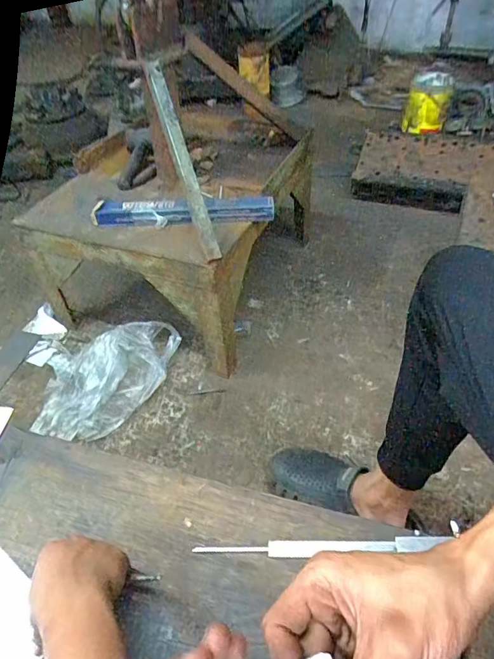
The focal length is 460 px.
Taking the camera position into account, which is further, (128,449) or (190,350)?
(190,350)

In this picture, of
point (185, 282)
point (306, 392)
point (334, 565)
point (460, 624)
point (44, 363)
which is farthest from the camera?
point (44, 363)

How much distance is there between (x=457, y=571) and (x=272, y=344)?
86.9 cm

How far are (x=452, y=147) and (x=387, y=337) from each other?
2.481 feet

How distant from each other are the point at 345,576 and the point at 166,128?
80.4 cm

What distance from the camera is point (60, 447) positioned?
1.999 ft

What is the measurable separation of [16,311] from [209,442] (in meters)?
0.740

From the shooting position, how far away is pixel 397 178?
146.3cm

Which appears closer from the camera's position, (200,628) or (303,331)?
(200,628)

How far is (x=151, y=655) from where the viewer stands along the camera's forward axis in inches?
17.36

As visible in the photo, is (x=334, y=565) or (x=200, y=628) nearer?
(x=334, y=565)

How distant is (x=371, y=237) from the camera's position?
56.83 inches

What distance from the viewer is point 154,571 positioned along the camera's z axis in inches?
19.29

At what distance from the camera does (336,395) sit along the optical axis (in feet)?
3.260

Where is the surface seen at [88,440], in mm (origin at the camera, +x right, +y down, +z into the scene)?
(-327, 230, 949)

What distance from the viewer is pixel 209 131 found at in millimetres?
1212

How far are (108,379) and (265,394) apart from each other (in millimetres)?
347

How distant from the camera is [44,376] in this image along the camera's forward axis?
1076 mm

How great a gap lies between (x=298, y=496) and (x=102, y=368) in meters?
0.508

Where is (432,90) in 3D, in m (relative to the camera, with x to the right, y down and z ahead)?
(0.731, -0.945, 1.817)

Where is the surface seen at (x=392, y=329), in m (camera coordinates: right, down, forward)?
(0.355, 0.001, 1.124)

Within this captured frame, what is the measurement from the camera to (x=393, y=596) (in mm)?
244

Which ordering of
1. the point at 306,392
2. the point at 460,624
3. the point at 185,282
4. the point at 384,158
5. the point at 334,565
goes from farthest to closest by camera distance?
the point at 384,158 → the point at 306,392 → the point at 185,282 → the point at 334,565 → the point at 460,624
